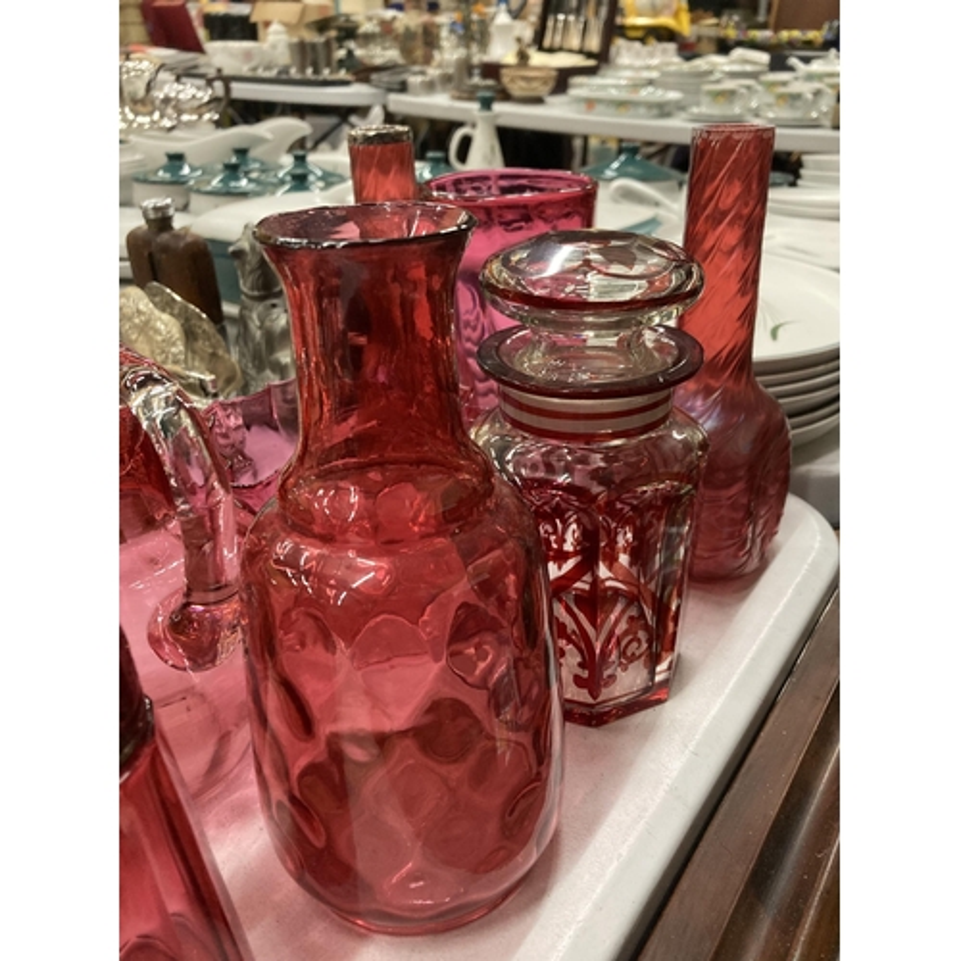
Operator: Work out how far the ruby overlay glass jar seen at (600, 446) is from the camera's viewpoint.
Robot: 0.471 m
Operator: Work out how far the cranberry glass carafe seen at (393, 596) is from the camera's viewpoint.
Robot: 0.403 m
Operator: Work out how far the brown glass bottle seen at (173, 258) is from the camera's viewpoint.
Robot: 0.753 m
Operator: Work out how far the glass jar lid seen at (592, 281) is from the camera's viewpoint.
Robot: 0.437 m
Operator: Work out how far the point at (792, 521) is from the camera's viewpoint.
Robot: 0.632 m
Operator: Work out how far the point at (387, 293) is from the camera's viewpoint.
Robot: 0.380 m
